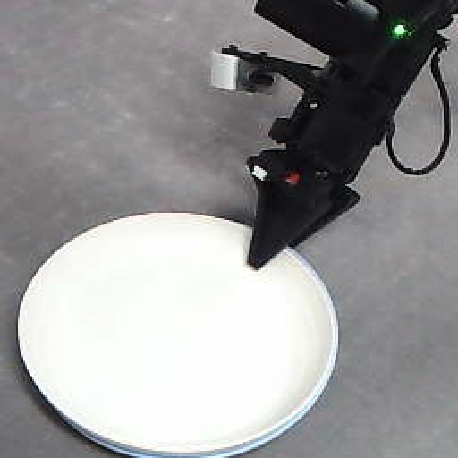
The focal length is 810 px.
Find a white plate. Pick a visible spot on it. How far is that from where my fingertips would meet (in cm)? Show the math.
Where the fingertips would meet: pixel (306, 450), depth ≈ 12.3 cm
White plate: pixel (176, 353), depth ≈ 54.0 cm
Ahead = object depth − fingertip depth = 54.0 − 12.3 = 41.7 cm
Right of the fingertips ≈ -8.3 cm
Down from the fingertips ≈ 3.6 cm
Distance = √(ahead² + right² + down²) = √(41.7² + (-8.3)² + 3.6²) = 42.7 cm
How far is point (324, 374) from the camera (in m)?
0.529
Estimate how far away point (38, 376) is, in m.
0.511
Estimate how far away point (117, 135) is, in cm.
69.0
